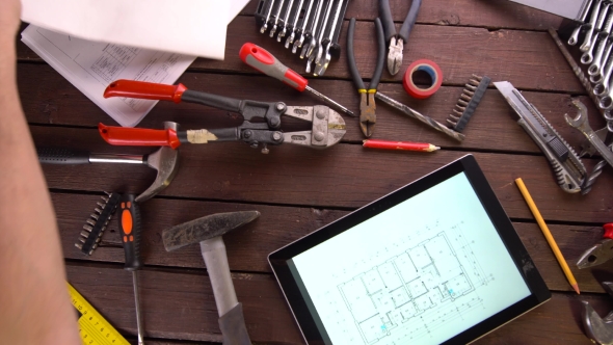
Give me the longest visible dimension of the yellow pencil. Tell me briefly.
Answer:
About 17.0 cm, I think.
